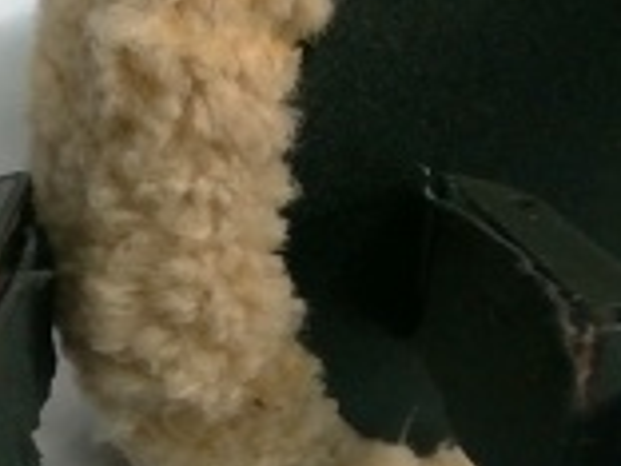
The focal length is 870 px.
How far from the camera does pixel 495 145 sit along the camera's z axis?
0.391ft

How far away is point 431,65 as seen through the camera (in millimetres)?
102

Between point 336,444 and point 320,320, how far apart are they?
0.055ft

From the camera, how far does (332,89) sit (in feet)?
0.305

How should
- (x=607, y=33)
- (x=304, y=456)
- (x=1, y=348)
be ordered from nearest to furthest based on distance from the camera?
1. (x=1, y=348)
2. (x=304, y=456)
3. (x=607, y=33)

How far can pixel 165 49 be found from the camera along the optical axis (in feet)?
0.260

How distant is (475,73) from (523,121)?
0.016m

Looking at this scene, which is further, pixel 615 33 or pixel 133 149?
pixel 615 33

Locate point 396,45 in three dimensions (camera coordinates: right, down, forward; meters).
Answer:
(0.009, -0.021, 0.098)

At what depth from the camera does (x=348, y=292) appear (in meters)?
0.101

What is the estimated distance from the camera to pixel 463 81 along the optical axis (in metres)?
0.108

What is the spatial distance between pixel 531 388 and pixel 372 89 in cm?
3.5

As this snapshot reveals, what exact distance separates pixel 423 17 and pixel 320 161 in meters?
0.020

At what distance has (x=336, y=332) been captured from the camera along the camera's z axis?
10.1 cm

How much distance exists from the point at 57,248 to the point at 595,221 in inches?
3.72

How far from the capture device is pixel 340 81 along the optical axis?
94 millimetres

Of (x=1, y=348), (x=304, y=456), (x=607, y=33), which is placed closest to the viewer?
(x=1, y=348)

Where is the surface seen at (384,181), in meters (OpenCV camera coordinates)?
(0.008, -0.006, 0.101)

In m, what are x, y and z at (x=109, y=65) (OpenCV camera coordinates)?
(-0.019, -0.016, 0.080)

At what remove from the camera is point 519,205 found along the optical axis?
98mm

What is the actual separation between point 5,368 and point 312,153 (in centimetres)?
3.9

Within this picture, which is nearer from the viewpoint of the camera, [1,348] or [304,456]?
[1,348]

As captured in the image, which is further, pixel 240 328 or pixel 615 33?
pixel 615 33
